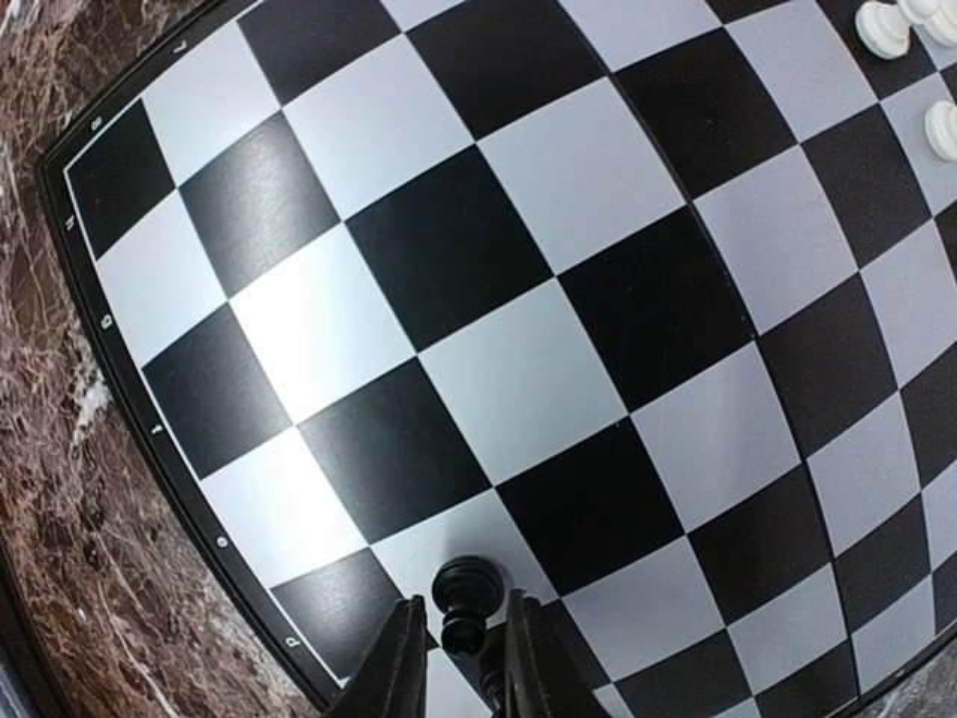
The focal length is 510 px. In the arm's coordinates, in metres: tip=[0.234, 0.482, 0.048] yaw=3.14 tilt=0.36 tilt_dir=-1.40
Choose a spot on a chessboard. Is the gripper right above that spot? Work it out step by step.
Chessboard: pixel (562, 290)
Spot straight below the gripper: (466, 620)
Error right in the picture ~ 0.019 m
Error up in the picture ~ 0.065 m
Picture right, in the arm's axes = (cos(yaw), sin(yaw)) = (cos(3.14), sin(3.14)) = (-1.000, 0.002)
Picture up, in the arm's axes = (-sin(yaw), cos(yaw)) = (-0.002, -1.000)
Move = error right * picture right + error up * picture up = 0.019 * (-1.000, 0.002) + 0.065 * (-0.002, -1.000) = (-0.019, -0.065) m
New position = tip + move = (0.234, 0.482) + (-0.019, -0.065) = (0.215, 0.417) m
Distance to move = sqrt((-0.019)**2 + (-0.065)**2) = 0.068 m
Lined up (within 0.02 m)? 0.068 >= 0.02, so no
